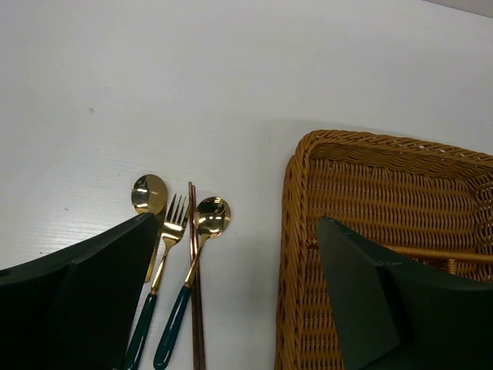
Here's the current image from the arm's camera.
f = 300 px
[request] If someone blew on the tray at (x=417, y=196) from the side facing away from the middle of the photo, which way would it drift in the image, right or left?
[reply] left
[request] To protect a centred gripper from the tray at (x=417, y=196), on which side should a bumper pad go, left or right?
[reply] right
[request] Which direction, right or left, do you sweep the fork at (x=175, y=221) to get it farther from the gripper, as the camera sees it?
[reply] left
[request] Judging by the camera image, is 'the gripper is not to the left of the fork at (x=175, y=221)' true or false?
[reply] true
